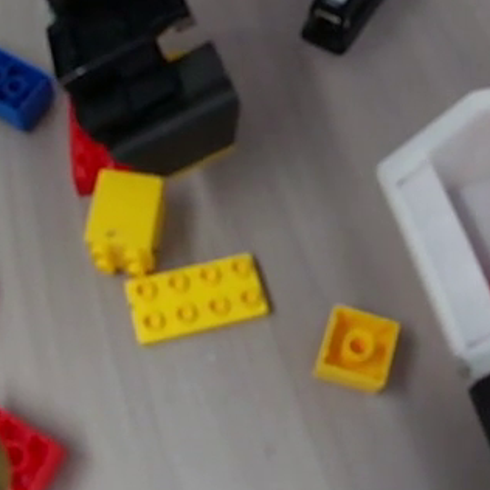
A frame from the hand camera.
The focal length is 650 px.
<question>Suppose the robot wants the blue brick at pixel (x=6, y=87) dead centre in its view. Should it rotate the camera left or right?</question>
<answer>Left</answer>
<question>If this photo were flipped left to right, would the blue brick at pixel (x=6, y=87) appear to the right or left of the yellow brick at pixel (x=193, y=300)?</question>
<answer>Right</answer>
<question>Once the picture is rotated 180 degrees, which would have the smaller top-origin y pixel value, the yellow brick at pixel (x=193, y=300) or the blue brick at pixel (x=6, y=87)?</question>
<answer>The yellow brick</answer>
